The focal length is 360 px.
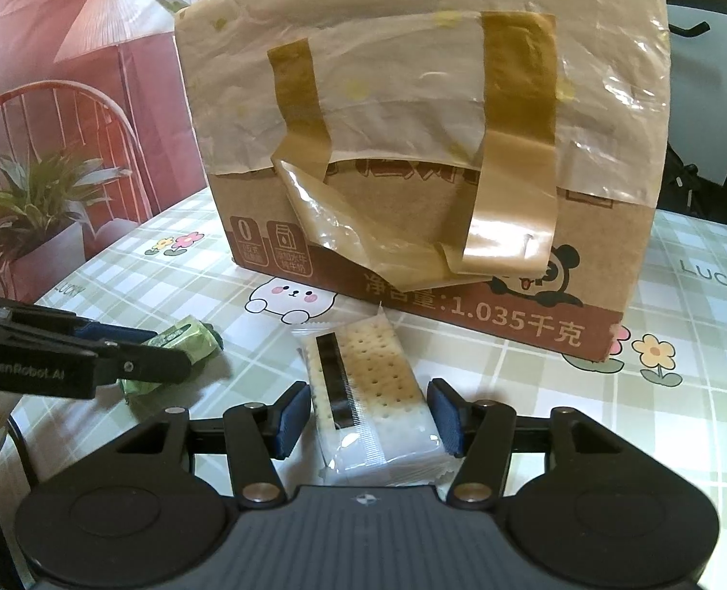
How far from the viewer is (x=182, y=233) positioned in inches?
15.74

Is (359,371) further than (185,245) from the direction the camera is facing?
No

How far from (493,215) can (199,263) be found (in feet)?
0.964

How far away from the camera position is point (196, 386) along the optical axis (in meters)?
0.191

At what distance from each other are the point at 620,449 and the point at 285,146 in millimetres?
195

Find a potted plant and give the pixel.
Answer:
(27, 208)

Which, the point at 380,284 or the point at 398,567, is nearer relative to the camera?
the point at 398,567

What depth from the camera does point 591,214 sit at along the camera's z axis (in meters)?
0.122

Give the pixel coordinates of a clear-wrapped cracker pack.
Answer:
(364, 387)

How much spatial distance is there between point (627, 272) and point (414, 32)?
5.27 inches

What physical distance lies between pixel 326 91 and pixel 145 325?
22.3 cm

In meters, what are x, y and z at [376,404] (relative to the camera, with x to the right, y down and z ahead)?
(0.005, 0.040, 0.127)

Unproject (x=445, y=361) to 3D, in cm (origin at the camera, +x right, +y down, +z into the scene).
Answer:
(4.2, 3.5, 18.2)

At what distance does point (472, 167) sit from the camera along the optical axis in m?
0.139

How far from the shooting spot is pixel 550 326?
163 mm

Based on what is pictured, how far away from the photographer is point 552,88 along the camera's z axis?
0.335 feet

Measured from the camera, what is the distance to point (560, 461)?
0.200 ft

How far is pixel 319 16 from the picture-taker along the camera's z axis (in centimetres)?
12.8

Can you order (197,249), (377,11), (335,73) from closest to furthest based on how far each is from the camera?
(377,11) → (335,73) → (197,249)
